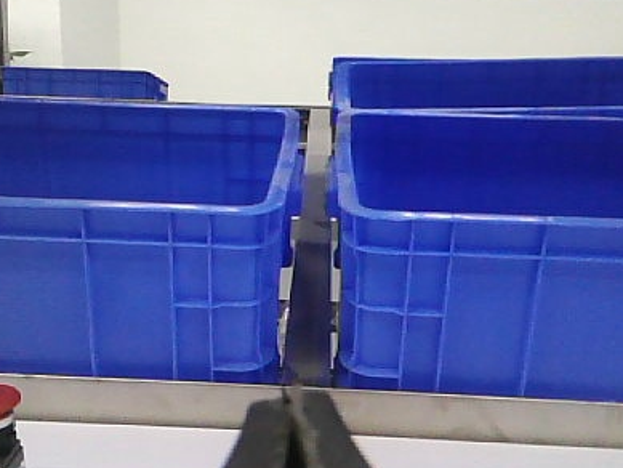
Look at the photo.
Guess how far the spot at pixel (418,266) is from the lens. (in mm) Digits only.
567
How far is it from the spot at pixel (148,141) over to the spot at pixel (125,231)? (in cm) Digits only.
30.3
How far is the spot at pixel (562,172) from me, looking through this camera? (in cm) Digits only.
84.5
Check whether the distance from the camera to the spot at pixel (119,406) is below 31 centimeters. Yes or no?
No
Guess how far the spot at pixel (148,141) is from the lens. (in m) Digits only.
0.848
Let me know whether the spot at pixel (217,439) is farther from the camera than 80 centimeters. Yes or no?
No
